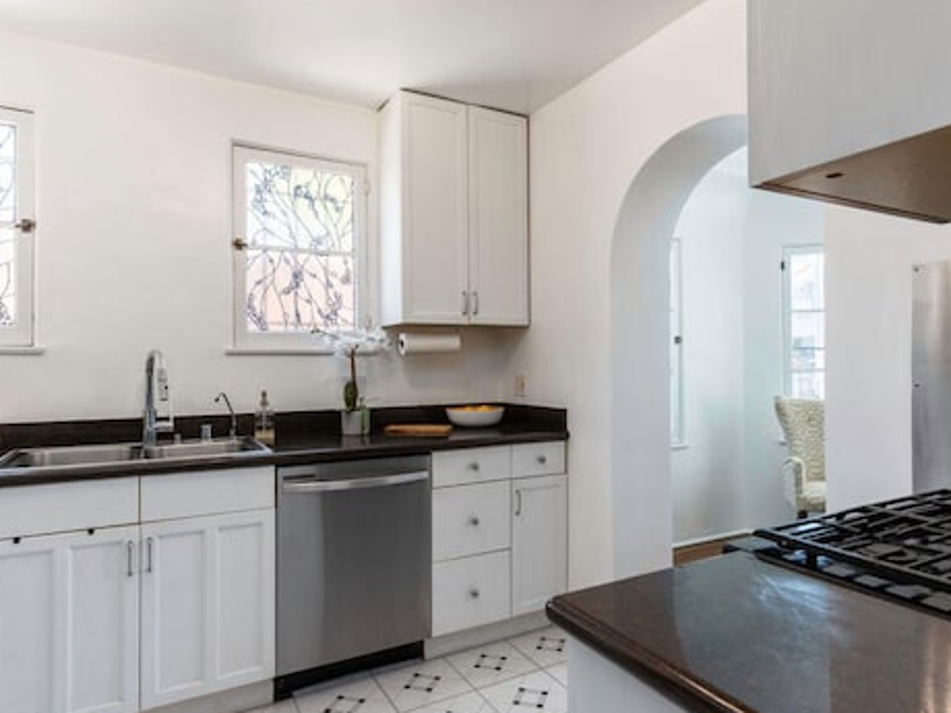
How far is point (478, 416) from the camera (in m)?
3.003
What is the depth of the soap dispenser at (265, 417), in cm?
265.6
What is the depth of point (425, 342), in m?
3.008
